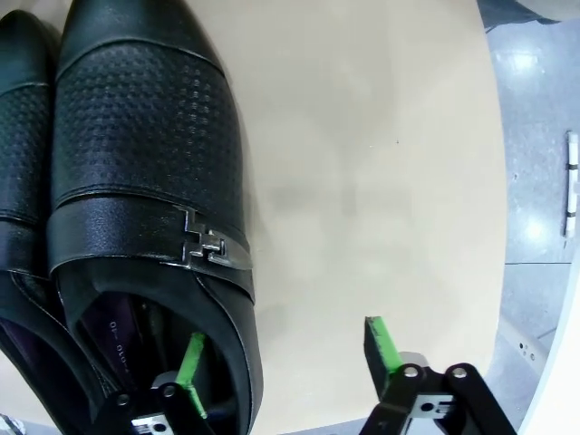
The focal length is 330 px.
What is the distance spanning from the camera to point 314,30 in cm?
16.1

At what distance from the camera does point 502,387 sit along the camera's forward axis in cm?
144.5

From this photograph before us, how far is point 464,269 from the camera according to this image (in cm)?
20.9

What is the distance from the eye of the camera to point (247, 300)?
5.27 inches

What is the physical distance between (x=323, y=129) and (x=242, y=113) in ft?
0.152

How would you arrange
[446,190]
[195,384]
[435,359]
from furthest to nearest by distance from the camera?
[435,359], [446,190], [195,384]

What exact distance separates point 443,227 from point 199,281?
0.159m

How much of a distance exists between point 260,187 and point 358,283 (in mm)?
88

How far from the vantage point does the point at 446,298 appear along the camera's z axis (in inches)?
8.46

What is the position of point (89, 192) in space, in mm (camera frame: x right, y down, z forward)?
(-72, -12, 103)

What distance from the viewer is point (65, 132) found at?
11.1 cm

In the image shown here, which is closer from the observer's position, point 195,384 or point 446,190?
point 195,384

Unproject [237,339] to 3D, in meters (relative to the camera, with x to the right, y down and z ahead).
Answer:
(-0.019, 0.041, 0.116)

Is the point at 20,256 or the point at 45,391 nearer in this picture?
the point at 20,256

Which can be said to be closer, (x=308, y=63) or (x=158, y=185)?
(x=158, y=185)

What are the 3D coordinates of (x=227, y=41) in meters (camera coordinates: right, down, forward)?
(-0.035, -0.104, 0.161)

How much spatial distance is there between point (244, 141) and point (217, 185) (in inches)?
2.21

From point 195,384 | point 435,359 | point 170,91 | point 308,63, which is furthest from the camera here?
point 435,359

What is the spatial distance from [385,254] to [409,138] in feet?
0.241

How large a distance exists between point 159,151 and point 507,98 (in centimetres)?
133.1

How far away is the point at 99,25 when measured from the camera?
0.378 feet

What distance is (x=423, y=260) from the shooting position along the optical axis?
0.205m

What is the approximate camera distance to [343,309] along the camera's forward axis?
213mm
